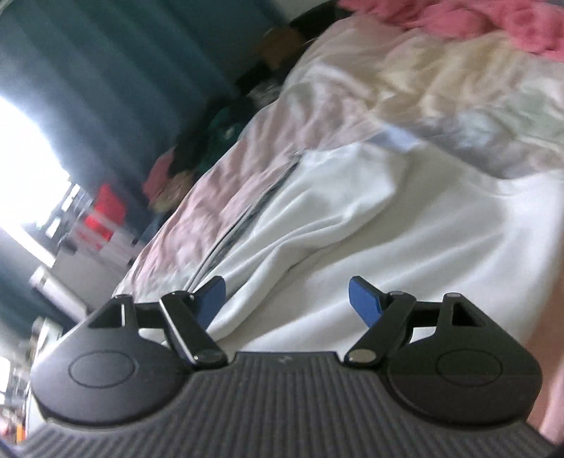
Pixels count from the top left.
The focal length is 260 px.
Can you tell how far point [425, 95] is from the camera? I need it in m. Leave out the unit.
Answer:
0.344
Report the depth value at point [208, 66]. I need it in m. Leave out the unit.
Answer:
1.359
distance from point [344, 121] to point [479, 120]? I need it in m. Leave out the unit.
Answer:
0.228
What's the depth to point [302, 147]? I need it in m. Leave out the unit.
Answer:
0.445
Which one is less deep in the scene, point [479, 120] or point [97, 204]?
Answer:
point [479, 120]
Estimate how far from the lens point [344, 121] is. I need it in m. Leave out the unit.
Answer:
0.416
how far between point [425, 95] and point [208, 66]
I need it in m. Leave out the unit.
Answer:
1.461
